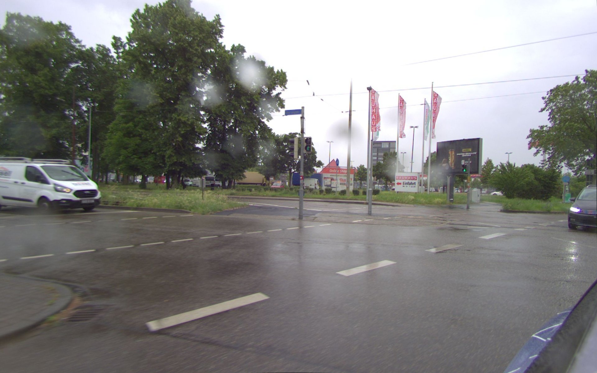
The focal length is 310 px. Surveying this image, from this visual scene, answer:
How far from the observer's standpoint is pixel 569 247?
737 cm

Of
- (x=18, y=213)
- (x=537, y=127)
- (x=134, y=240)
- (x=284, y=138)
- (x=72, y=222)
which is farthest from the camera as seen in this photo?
(x=284, y=138)

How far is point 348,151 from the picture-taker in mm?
26865

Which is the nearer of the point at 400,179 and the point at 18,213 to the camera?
the point at 18,213

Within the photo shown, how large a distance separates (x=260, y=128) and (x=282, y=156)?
17.7 feet

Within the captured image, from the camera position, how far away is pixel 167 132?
110 ft

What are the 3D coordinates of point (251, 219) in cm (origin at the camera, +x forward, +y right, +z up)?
(1119, -156, -129)

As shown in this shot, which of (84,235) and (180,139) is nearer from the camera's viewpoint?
(84,235)

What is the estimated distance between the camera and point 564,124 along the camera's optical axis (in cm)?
2932

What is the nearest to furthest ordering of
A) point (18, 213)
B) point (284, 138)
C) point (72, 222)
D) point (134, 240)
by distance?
point (134, 240)
point (72, 222)
point (18, 213)
point (284, 138)

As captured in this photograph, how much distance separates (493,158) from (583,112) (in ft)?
87.5

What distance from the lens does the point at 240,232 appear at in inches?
343

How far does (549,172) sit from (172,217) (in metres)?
50.7

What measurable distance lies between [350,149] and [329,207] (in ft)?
33.2

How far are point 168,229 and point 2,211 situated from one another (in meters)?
8.95

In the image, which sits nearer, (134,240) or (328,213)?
(134,240)

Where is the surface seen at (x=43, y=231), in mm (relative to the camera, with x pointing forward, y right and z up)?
(8394, -6831, -1276)

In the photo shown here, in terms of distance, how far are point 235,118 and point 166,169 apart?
12.5 metres

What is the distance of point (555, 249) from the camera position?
23.4ft

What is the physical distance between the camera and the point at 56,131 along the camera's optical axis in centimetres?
4047

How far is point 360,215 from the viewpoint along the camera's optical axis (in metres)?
13.5

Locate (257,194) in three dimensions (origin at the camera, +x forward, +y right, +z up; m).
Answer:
(27.60, -3.27, -1.00)

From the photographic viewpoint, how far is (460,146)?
26.1 meters
